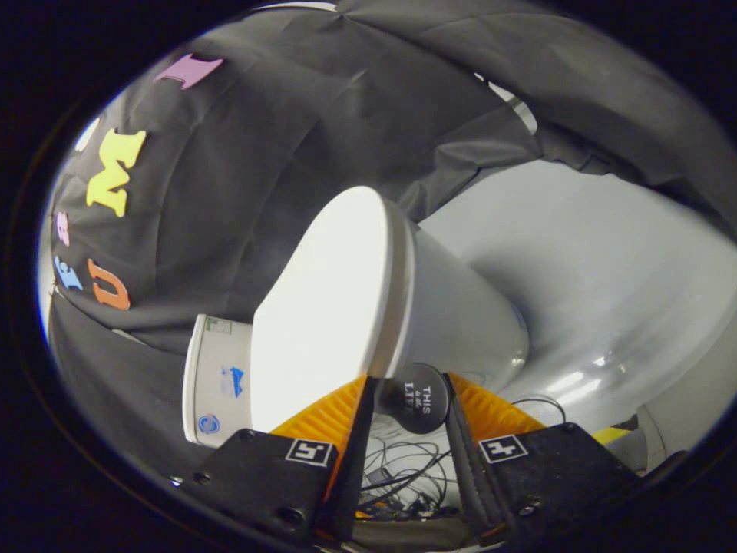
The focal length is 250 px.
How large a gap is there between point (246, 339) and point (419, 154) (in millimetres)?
867

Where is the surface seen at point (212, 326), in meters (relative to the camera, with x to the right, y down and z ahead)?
(-0.390, 0.135, 0.505)

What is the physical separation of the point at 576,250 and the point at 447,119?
0.608 m

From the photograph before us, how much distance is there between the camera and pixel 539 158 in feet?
1.847

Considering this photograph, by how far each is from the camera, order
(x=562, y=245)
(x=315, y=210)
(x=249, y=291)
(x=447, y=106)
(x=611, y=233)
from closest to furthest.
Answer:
(x=611, y=233) < (x=562, y=245) < (x=447, y=106) < (x=315, y=210) < (x=249, y=291)

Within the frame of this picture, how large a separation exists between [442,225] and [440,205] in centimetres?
11.7

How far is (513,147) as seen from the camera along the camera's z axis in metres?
0.586

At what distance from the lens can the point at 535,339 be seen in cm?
41.7

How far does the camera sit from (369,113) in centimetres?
64.8

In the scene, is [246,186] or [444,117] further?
[246,186]

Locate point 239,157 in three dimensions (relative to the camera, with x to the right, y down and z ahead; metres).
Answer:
(-0.466, -0.459, 0.666)

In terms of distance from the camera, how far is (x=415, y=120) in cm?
65.5

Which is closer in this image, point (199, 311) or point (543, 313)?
point (543, 313)

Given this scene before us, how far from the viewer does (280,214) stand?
2.911 ft

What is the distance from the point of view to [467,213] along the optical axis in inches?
29.75

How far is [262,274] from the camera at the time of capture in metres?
1.068

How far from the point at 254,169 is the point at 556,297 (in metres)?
0.989

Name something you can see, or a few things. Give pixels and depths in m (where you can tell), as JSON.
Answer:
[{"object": "toilet bowl", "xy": [462, 314]}, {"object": "white toilet lid", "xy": [328, 307]}, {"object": "tank", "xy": [215, 380], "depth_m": 0.398}, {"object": "black round handle", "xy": [416, 396]}]
